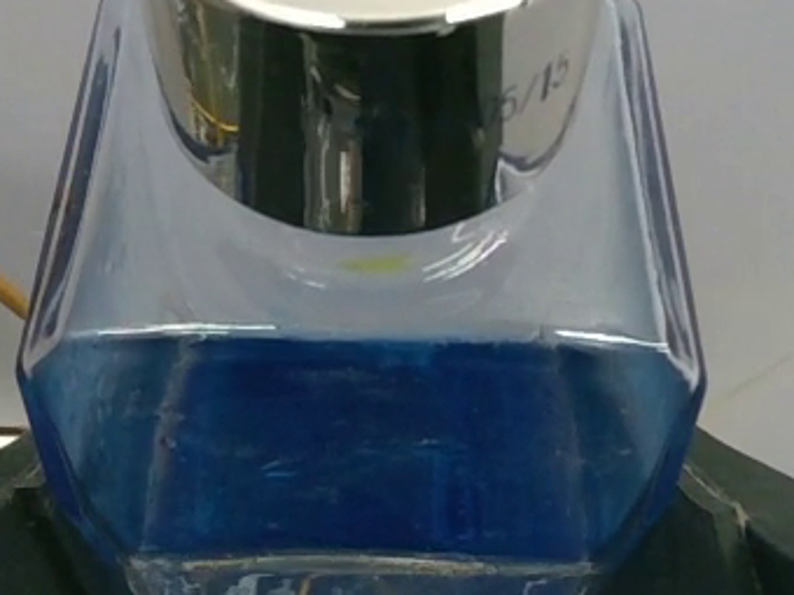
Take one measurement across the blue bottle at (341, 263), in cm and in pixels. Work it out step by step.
Real size ≈ 5.5 cm
Opposite edges: (31, 313), (674, 210)
Size in pixels = √((674 − 31)² + (313 − 210)²) = 651 px
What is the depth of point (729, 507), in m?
0.089
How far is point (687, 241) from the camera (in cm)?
37.0
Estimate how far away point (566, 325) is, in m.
0.079
